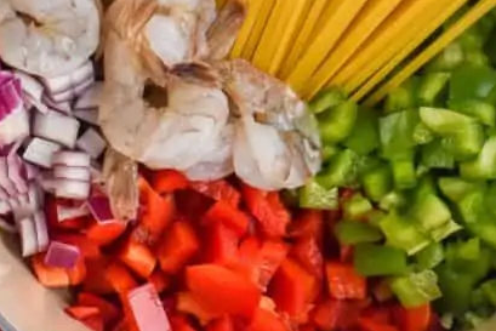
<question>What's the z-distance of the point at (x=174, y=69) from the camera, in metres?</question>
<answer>about 0.704 metres</answer>
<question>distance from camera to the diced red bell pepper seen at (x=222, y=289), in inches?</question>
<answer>about 28.1 inches</answer>
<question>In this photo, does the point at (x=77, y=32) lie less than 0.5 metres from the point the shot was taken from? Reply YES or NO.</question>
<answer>NO</answer>
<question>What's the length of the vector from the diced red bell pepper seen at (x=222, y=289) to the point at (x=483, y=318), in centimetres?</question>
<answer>about 9.1 centimetres</answer>
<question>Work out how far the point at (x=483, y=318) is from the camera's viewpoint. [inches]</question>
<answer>about 28.7 inches</answer>
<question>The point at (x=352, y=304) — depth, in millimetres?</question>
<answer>about 737 millimetres</answer>
